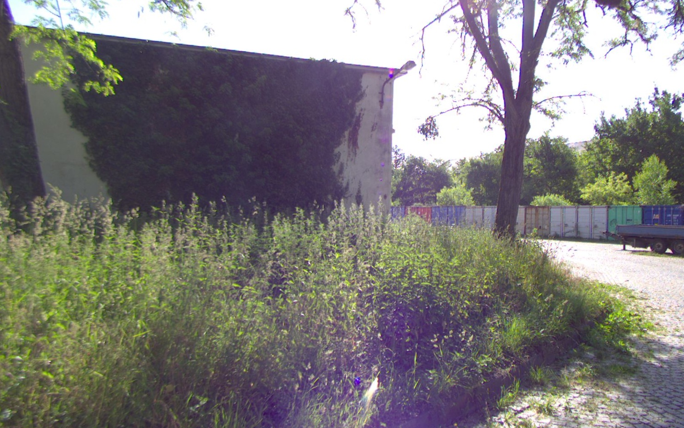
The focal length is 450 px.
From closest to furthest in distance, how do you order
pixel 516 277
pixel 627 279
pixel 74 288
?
pixel 74 288 → pixel 516 277 → pixel 627 279

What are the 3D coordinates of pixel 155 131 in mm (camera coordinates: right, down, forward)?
(-4236, -1811, 10666)

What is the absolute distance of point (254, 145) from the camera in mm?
11738

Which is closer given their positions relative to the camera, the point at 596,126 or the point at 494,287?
the point at 494,287

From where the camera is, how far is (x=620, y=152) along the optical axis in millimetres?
46937

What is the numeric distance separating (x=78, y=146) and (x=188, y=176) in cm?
224

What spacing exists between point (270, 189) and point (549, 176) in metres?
51.9

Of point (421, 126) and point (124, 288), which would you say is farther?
point (421, 126)

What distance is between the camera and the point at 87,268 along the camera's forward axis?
3.95 m

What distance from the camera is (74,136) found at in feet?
32.9

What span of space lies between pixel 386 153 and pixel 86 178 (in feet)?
25.9

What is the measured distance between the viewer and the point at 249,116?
11.5 metres

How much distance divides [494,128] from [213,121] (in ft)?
23.4

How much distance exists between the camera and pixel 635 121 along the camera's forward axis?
45068 mm

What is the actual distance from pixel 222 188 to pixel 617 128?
50.6 m

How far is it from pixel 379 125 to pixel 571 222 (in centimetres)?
2681

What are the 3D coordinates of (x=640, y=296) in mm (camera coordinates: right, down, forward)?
(6125, 1636, 8805)

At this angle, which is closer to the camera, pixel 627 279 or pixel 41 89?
pixel 41 89

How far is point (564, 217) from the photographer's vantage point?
34.7 meters

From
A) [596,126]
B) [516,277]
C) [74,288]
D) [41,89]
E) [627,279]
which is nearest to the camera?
[74,288]

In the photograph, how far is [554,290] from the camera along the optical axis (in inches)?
268

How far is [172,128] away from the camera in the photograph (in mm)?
10966

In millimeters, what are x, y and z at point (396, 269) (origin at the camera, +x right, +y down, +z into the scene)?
(551, 530, 4433)
